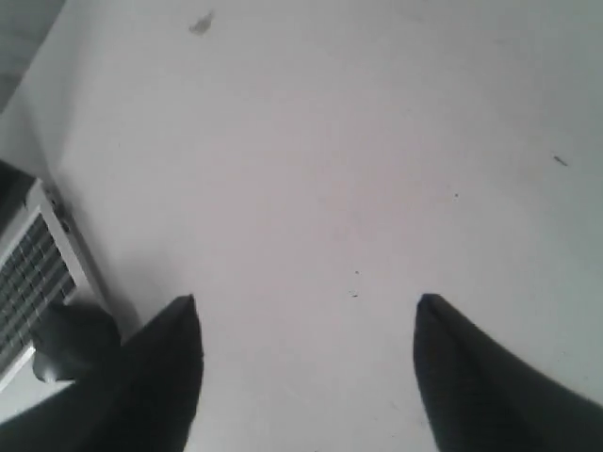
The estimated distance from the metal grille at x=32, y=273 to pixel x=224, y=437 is 29.3 cm.
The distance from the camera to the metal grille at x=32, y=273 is 50.8 cm.
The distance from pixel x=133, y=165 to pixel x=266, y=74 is 17.6 cm.
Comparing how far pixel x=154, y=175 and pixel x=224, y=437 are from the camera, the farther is pixel x=154, y=175.
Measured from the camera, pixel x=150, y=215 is 43.8 cm away.
